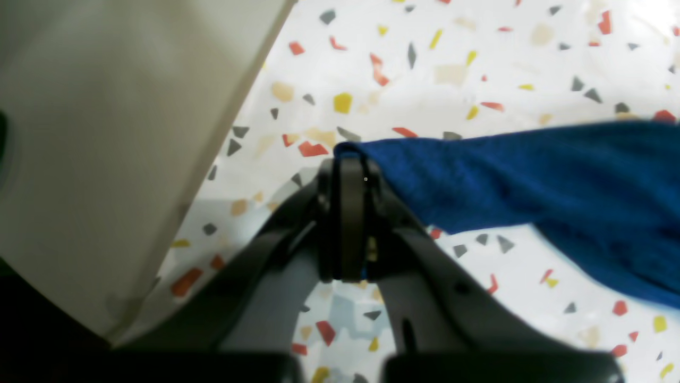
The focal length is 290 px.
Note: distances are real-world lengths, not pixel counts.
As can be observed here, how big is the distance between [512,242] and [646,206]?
0.203 feet

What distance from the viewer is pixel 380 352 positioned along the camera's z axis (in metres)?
0.165

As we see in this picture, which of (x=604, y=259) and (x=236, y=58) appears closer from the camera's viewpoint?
(x=604, y=259)

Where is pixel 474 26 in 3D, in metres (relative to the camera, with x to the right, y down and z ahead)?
(0.075, -0.097, 0.166)

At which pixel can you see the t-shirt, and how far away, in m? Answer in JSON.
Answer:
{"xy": [530, 176], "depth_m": 0.144}

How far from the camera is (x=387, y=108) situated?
0.170 meters

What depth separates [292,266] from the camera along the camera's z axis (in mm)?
82

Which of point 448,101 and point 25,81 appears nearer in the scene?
point 448,101

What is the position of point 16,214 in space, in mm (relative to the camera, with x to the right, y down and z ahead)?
(-227, 13, 195)

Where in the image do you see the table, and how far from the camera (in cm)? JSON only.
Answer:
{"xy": [451, 53], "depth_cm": 16.7}

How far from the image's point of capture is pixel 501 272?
0.160 metres

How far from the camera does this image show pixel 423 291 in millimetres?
67

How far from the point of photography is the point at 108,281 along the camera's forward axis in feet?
0.611

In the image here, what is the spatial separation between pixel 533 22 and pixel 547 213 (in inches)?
4.26

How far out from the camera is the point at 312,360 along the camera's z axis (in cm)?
16.8

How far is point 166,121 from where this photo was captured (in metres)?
0.186

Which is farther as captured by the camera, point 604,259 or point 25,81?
point 25,81

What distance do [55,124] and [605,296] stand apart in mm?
355

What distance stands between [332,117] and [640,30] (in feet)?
0.575
